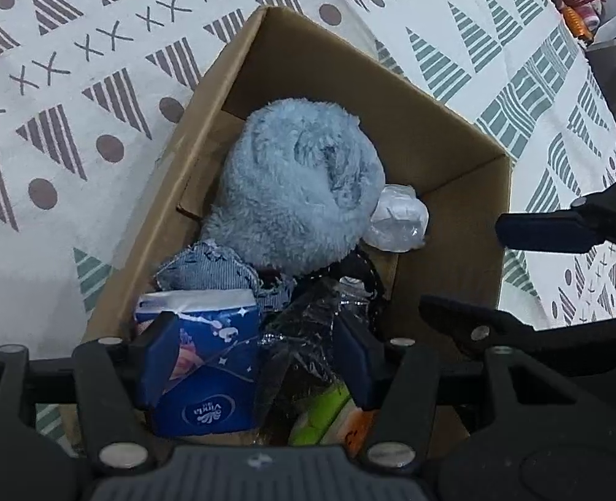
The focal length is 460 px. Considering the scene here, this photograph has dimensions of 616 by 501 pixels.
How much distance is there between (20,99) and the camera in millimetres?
209

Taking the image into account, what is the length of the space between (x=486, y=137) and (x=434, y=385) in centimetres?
18.4

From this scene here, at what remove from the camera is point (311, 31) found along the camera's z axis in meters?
0.20

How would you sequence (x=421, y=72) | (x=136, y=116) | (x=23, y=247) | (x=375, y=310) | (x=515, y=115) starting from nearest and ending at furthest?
(x=23, y=247) → (x=136, y=116) → (x=375, y=310) → (x=421, y=72) → (x=515, y=115)

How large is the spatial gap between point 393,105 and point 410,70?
0.506 feet

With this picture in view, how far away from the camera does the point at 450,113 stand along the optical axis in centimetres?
22.4

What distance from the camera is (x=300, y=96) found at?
236 mm

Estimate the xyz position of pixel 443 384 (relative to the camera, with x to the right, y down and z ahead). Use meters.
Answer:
(0.032, 0.031, 0.100)

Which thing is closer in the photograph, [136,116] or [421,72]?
[136,116]

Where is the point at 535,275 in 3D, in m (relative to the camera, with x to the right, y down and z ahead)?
(0.209, 0.026, 0.382)

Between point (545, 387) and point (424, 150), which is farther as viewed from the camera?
point (424, 150)

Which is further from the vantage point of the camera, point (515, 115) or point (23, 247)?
point (515, 115)

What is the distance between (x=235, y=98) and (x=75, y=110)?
9.4 cm

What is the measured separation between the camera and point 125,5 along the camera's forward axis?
248 mm

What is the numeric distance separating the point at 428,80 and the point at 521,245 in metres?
0.22

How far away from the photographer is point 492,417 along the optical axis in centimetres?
7.4

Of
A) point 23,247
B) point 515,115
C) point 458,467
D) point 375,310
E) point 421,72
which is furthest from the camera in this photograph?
point 515,115

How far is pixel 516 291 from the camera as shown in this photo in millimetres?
363

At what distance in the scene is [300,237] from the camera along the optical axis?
0.668 feet

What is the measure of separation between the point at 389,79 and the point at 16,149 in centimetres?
20.2

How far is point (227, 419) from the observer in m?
0.21

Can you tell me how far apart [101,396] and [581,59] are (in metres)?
0.72

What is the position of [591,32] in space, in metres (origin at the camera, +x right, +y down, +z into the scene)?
(0.498, -0.352, 0.606)
